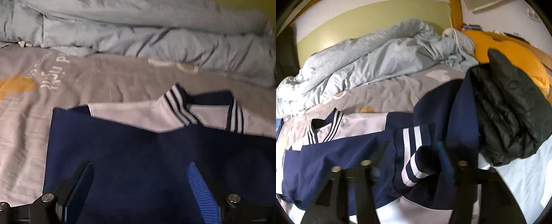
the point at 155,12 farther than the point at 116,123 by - 7.2 inches
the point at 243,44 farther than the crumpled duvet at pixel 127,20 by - 3.0 inches
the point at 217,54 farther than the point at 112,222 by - 13.7 inches
